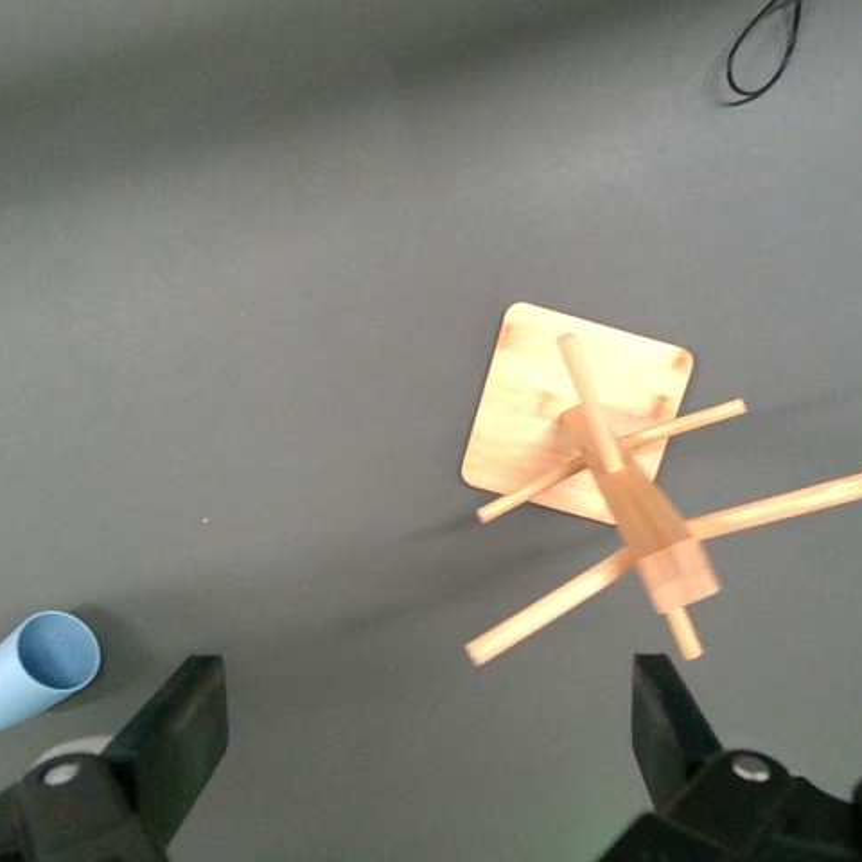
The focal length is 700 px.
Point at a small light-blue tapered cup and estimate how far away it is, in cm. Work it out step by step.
Position in the image: (51, 656)
Opposite edges: (5, 640), (46, 709)
Apparent span = √((46 − 5)² + (709 − 640)²) = 80 px
Actual span ≈ 7.1 cm
Depth = focal length × actual span ÷ apparent span = 700 × 7.1 ÷ 80 = 62.1 cm
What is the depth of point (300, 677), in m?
0.655
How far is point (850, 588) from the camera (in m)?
0.617
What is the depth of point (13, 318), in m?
0.606
